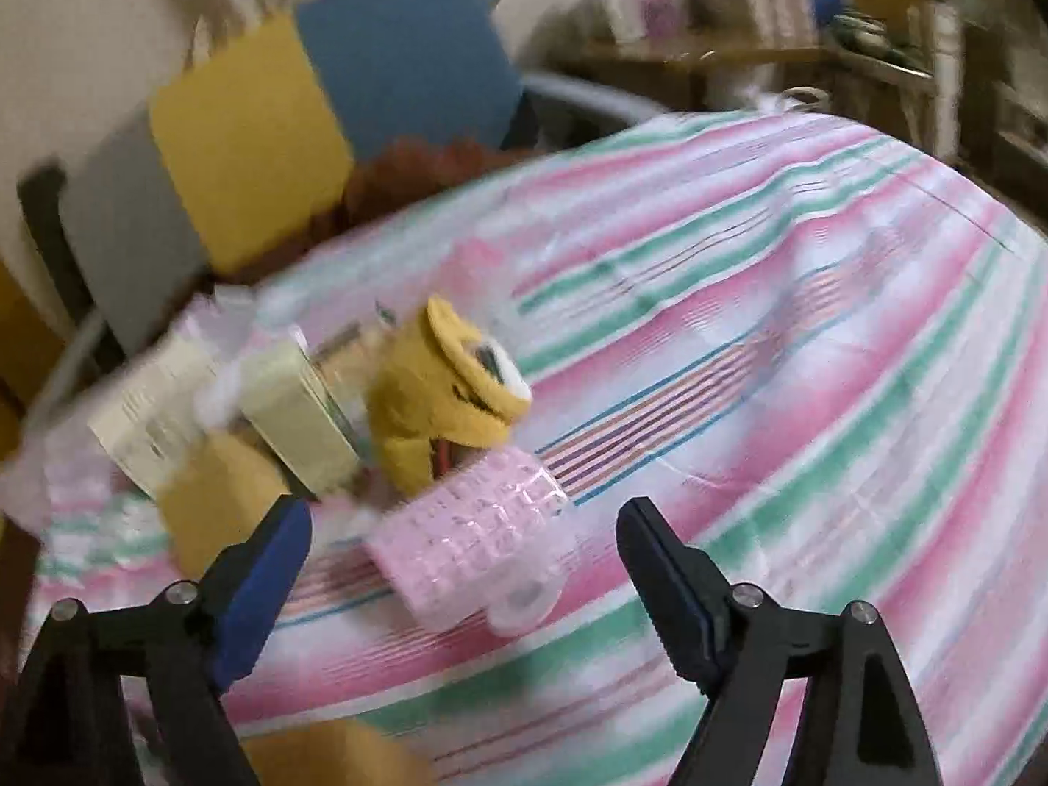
Find the distance between the yellow plush toy at [432, 393] and the striped cloth at [788, 330].
Options: 125 millimetres | 178 millimetres
=> 178 millimetres
Tell me if the yellow plush toy at [432, 393] would slide into a 29 millimetres opening without touching the sides.
Options: No | Yes
=> No
